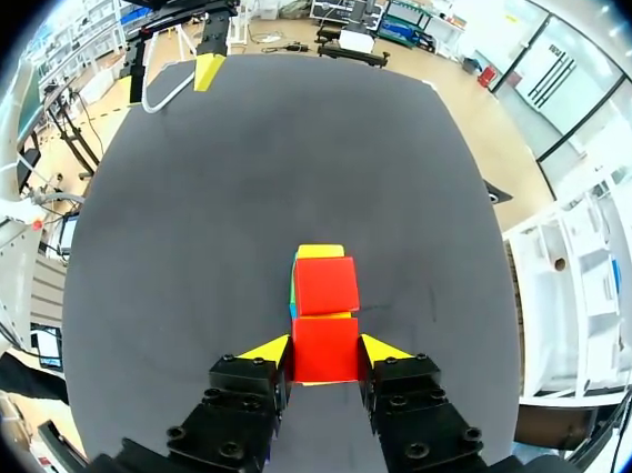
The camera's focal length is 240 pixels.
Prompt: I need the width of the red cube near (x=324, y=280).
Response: about 29 mm

